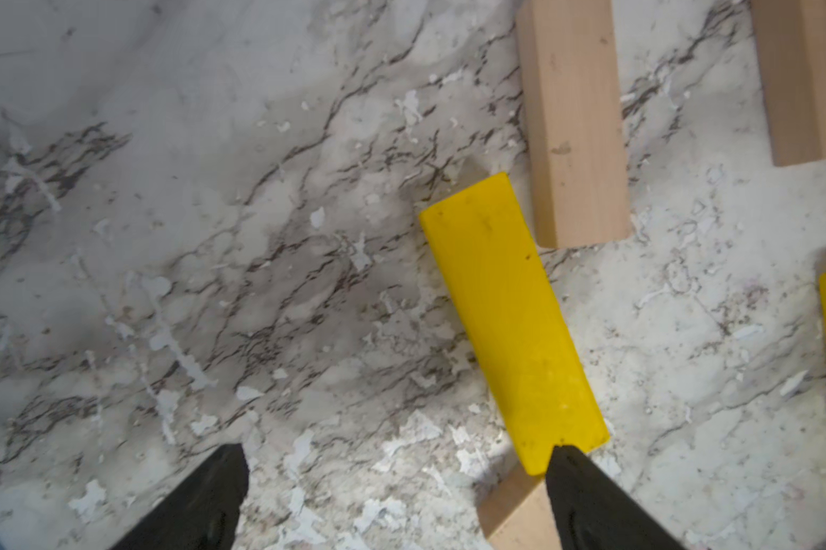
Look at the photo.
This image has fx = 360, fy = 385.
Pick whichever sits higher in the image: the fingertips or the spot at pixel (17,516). The fingertips.
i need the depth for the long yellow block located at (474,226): 10.8 centimetres.
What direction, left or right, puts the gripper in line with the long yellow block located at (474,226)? Right.
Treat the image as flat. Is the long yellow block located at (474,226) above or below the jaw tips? Above.
